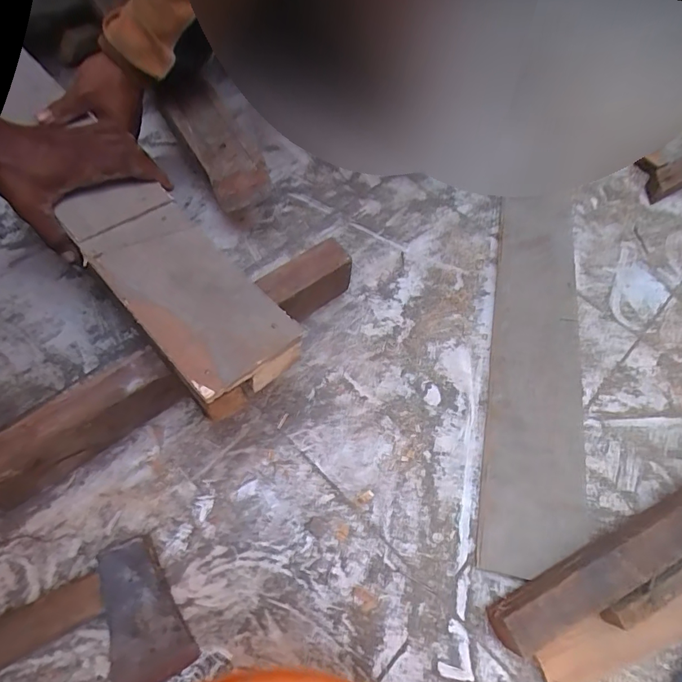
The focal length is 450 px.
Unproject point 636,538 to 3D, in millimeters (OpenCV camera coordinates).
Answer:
(246, 165, 374)

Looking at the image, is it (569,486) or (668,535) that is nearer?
(668,535)

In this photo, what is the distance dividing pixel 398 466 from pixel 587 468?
19.6 cm

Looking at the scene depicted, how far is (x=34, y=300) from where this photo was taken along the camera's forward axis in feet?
1.72

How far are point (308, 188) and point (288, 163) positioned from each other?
0.283 feet

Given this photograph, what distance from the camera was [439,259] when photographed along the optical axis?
59.9 centimetres

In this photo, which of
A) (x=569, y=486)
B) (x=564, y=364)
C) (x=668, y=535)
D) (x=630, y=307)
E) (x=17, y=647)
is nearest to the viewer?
(x=17, y=647)

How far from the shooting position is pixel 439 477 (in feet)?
1.48

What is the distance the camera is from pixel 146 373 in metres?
0.42

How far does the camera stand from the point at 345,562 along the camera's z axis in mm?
408

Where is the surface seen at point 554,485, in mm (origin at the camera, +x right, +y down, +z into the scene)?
(211, 142, 443)

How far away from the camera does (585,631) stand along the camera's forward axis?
377mm

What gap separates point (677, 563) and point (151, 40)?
28.01 inches

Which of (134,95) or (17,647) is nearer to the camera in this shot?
(17,647)

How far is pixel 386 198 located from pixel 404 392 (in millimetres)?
306

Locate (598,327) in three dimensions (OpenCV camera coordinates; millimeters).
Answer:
(313, -16, 548)

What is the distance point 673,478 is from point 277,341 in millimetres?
428

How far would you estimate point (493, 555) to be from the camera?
1.333ft

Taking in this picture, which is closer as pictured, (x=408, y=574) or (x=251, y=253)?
(x=408, y=574)

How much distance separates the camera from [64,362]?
1.601 ft

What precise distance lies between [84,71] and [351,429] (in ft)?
1.62

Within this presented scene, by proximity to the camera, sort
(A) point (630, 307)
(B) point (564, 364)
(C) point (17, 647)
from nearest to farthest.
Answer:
1. (C) point (17, 647)
2. (B) point (564, 364)
3. (A) point (630, 307)

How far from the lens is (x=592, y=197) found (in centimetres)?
66.7
